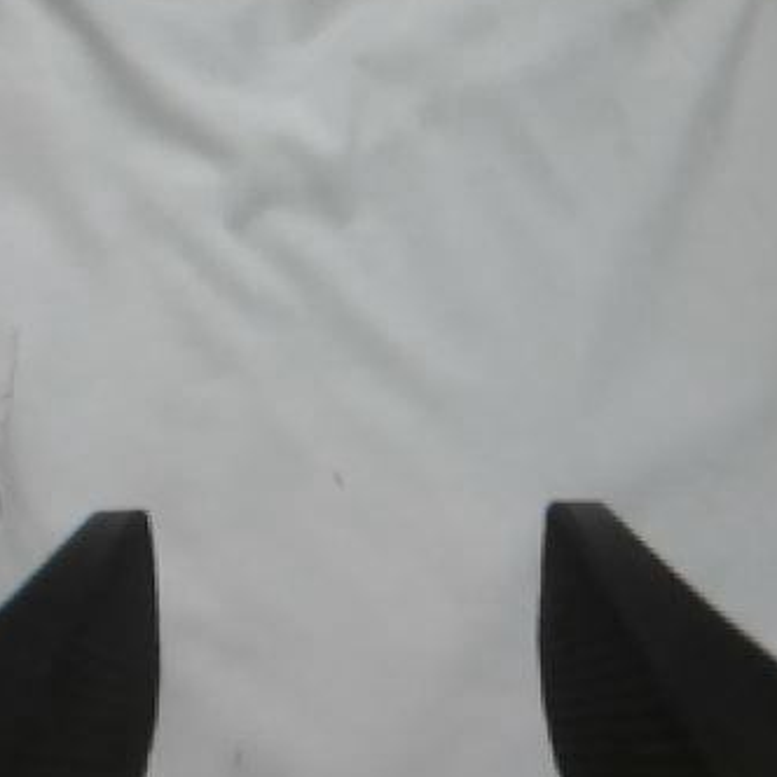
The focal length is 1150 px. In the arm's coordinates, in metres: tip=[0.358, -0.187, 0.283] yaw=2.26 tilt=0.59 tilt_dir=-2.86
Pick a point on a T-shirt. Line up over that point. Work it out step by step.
T-shirt: pixel (333, 176)
Spot straight below the gripper: (159, 531)
Error right in the picture ~ 0.051 m
Error up in the picture ~ 0.099 m
Picture right, in the arm's axes = (cos(yaw), sin(yaw)) = (cos(2.26), sin(2.26)) = (-0.636, 0.772)
Picture up, in the arm's axes = (-sin(yaw), cos(yaw)) = (-0.772, -0.636)
Move = error right * picture right + error up * picture up = 0.051 * (-0.636, 0.772) + 0.099 * (-0.772, -0.636) = (-0.109, -0.024) m
New position = tip + move = (0.358, -0.187) + (-0.109, -0.024) = (0.249, -0.211) m
Length of the move = sqrt((-0.109)**2 + (-0.024)**2) = 0.112 m
Lined up to begin with (within 0.02 m)? 0.112 >= 0.02, so no
